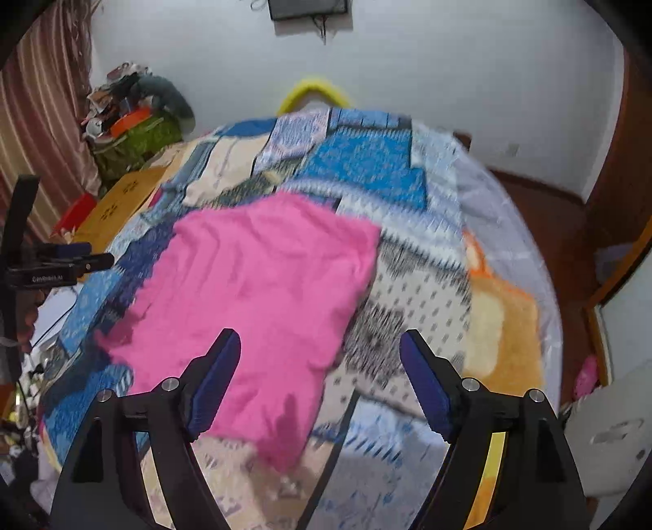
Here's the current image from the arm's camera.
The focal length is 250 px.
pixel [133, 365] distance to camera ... 18.9 cm
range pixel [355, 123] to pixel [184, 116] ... 145.2 cm
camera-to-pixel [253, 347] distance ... 22.2 cm
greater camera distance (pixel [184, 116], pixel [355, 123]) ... Pixel [184, 116]
